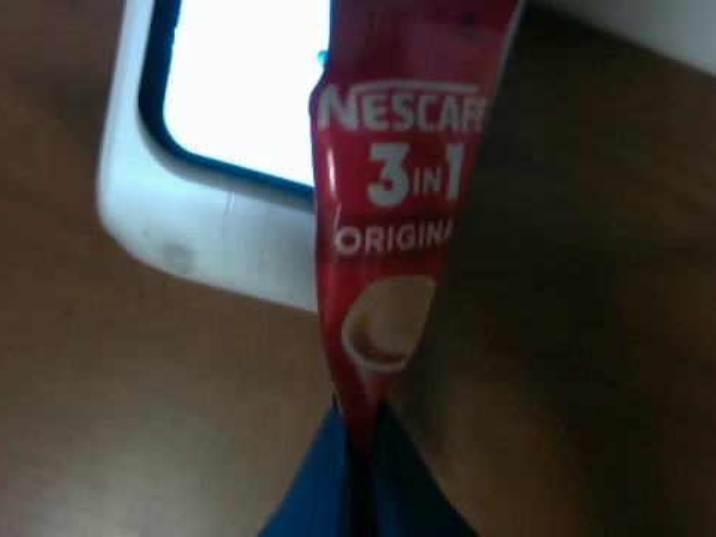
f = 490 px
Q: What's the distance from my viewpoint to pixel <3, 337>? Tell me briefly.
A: In camera coordinates, pixel <3, 337> has a depth of 17 centimeters.
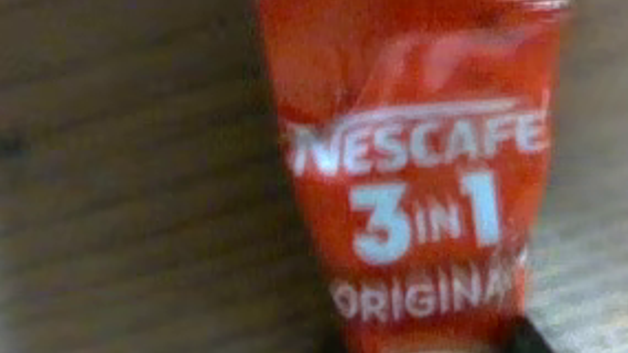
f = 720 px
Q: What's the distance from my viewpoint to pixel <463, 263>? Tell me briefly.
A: In camera coordinates, pixel <463, 263> has a depth of 8 centimeters.
